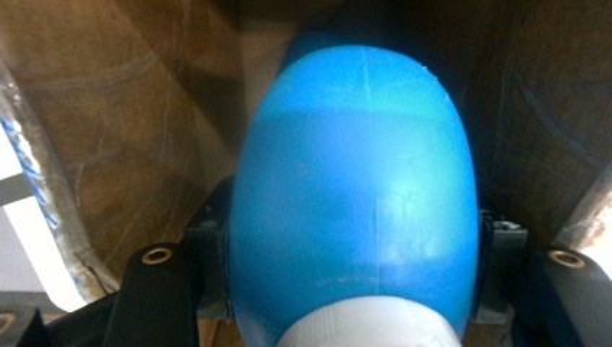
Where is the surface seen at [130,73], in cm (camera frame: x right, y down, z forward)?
(-4.2, -2.4, 7.5)

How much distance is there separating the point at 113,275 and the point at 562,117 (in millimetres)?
96

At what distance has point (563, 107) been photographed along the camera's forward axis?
0.208 feet

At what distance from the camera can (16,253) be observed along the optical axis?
288mm

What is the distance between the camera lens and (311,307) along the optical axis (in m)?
0.069

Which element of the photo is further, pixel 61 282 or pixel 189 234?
pixel 61 282

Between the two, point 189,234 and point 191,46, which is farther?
point 191,46

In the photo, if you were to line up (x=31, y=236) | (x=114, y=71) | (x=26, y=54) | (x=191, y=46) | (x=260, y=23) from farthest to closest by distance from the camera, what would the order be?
1. (x=31, y=236)
2. (x=260, y=23)
3. (x=191, y=46)
4. (x=114, y=71)
5. (x=26, y=54)

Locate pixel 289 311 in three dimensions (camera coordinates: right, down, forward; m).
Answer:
(-0.004, 0.031, 0.071)

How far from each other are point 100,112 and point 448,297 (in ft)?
0.284

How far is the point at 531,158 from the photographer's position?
7.3cm

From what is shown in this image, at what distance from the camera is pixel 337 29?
0.191 metres

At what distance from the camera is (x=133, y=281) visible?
0.216ft

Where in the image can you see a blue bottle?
(354,190)

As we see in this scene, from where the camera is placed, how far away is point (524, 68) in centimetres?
7.4

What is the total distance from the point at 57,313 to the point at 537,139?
16.87 inches

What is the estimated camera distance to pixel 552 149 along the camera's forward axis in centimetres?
6.7

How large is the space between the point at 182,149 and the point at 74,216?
50 millimetres
